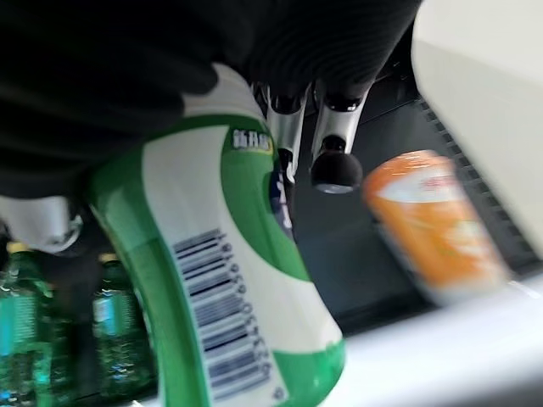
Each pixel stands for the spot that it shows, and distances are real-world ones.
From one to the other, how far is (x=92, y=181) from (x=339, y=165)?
0.09 meters

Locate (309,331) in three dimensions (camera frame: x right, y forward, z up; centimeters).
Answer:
(1.2, 6.1, -2.6)

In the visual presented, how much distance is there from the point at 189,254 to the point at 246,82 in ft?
0.17

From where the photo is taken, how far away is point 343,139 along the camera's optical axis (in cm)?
11.7

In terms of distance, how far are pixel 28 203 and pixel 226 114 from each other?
0.06 m

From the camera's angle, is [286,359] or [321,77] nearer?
[286,359]

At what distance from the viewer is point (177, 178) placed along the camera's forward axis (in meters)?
0.06

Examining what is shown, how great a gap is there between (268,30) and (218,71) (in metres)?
0.01

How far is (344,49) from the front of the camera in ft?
0.23

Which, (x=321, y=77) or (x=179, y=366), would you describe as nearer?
(x=179, y=366)

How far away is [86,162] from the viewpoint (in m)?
0.06

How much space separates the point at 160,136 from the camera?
0.06 metres

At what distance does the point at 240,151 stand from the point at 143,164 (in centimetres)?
2.3

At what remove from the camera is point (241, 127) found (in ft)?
0.22

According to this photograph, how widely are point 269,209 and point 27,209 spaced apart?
6.5 centimetres

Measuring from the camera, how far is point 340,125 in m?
0.11

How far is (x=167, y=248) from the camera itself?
62mm

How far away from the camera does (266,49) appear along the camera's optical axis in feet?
0.22

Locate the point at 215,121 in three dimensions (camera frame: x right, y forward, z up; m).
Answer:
(-0.010, 0.065, 0.023)

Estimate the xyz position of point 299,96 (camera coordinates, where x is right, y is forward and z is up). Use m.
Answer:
(0.018, 0.114, 0.051)
